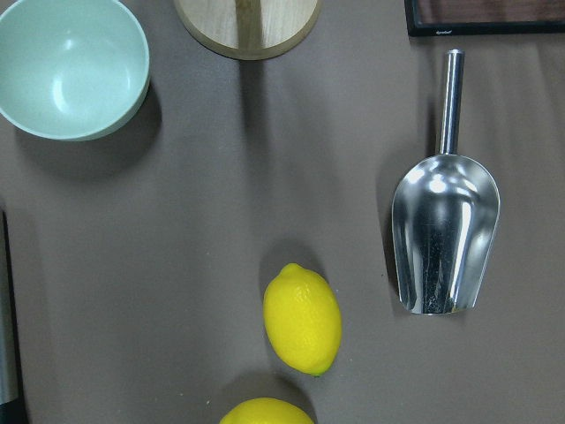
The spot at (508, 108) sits 418 mm from the camera.
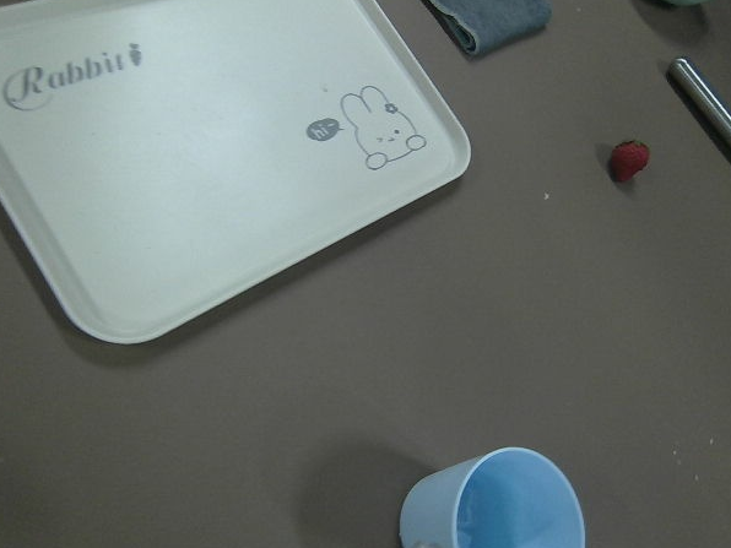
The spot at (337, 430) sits 341 mm from the camera.
